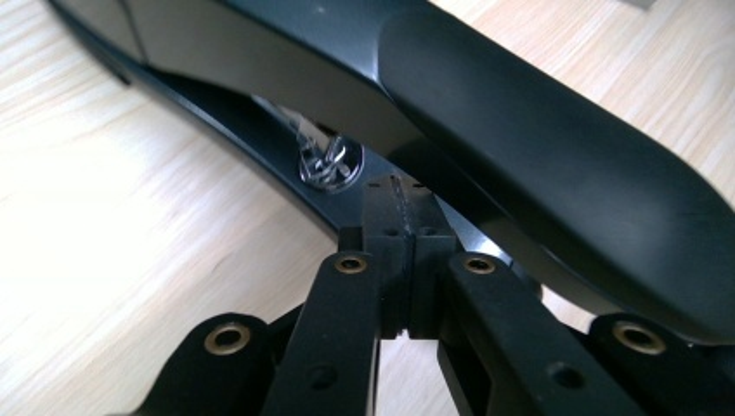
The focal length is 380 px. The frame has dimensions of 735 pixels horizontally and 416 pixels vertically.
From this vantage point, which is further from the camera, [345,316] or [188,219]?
[188,219]

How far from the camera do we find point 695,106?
0.749 feet

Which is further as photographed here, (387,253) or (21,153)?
(21,153)

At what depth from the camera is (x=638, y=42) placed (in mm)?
234

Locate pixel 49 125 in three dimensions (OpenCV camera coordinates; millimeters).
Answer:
(-122, -32, 143)

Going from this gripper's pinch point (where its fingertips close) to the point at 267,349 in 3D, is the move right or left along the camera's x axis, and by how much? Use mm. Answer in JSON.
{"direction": "left", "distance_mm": 26}

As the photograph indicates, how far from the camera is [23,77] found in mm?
146

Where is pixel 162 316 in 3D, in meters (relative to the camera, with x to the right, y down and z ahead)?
(-0.073, 0.039, 0.134)

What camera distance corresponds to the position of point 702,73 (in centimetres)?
23.9

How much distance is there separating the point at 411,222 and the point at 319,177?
0.063m

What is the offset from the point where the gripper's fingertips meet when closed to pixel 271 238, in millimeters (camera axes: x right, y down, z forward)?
(-48, 10, 39)

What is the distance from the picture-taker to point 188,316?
136 millimetres

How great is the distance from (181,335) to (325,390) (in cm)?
10.6

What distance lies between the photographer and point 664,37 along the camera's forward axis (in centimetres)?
24.1

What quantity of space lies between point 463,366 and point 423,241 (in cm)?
2.7

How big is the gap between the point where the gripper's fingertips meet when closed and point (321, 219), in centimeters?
4.5

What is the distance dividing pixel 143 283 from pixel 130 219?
25 mm

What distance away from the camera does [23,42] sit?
150 mm

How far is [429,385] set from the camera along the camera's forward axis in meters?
0.147

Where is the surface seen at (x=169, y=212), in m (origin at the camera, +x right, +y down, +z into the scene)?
(-0.076, 0.002, 0.144)

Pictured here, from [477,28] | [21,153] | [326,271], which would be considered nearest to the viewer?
[326,271]

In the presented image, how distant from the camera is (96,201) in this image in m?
0.139

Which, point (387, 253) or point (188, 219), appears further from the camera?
point (188, 219)

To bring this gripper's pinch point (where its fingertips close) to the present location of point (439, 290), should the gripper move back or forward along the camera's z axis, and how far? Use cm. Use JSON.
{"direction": "back", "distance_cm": 2.7}

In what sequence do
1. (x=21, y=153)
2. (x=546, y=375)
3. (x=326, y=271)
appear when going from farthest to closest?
(x=21, y=153)
(x=326, y=271)
(x=546, y=375)

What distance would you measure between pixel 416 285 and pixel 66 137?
147mm
